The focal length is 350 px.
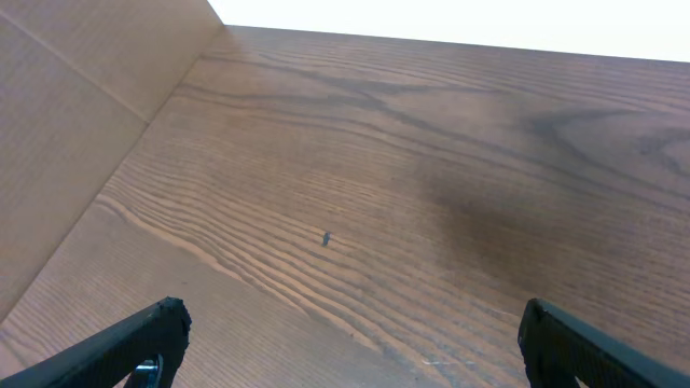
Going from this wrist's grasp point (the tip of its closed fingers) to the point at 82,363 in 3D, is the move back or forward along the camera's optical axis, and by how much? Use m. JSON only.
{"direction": "back", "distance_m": 0.033}

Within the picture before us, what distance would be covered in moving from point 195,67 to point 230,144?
0.202 meters

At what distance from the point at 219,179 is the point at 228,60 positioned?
222mm

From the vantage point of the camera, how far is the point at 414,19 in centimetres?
41.6

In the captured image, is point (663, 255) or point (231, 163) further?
point (231, 163)

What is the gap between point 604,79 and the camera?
0.341m

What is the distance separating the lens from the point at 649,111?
1.029 ft

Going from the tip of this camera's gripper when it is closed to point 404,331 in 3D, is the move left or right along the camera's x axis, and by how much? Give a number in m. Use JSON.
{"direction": "right", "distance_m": 0.048}

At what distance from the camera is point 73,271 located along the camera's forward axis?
0.443 m

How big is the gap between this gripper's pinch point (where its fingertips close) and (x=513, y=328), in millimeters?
230

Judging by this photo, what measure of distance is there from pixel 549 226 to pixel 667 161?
0.112m

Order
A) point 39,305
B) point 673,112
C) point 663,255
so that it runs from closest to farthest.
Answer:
point 663,255, point 673,112, point 39,305

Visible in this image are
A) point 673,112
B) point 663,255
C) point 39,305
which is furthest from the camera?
point 39,305

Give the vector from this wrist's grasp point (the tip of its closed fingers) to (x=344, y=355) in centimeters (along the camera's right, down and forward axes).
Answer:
(-0.2, 10.4, 20.5)

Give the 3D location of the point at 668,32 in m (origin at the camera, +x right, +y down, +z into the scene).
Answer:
(0.284, -0.144, 0.308)

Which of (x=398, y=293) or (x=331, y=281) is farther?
(x=331, y=281)

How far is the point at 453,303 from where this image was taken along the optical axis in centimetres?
29.3

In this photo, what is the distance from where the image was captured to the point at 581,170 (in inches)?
12.16

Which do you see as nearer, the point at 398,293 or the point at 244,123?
the point at 398,293

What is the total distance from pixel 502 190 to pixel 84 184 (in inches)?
21.10

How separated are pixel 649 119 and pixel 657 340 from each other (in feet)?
0.626

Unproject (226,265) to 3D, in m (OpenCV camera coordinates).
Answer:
(-0.131, 0.076, 0.377)

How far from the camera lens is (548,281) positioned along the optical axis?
27.9 cm

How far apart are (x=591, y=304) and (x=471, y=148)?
6.65 inches

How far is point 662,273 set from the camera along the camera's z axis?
0.258m

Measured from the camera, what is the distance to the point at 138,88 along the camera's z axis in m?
0.509

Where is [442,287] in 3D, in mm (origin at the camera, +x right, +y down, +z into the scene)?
(81, 79, 301)
